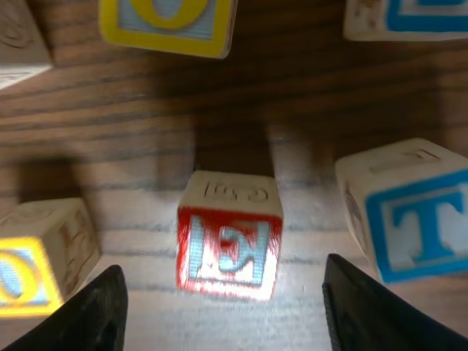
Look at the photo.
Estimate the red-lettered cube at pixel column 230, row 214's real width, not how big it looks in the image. About 2.8 centimetres.
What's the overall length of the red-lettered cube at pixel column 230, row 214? It measures roughly 4.0 centimetres.
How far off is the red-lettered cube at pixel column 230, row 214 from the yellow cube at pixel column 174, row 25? 4.9 centimetres or so.
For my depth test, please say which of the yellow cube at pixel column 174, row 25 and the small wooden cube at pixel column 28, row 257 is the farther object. The more distant is the small wooden cube.
